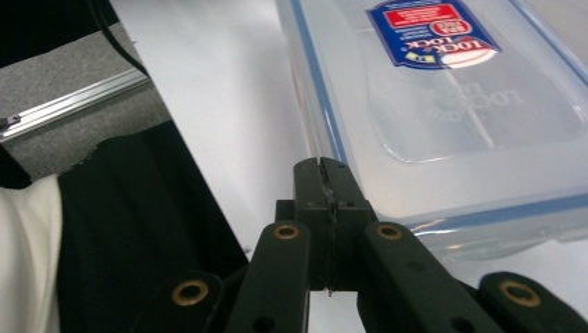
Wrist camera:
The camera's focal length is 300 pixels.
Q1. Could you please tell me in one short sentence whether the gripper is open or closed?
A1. The gripper appears to be closed.

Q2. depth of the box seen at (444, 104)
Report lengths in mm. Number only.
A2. 203

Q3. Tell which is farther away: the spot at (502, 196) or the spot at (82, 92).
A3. spot at (82, 92)

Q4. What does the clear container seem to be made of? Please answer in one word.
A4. Plastic

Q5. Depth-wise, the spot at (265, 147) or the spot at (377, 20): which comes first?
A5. spot at (265, 147)

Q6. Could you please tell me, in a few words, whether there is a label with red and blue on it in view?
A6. Yes, there is one.

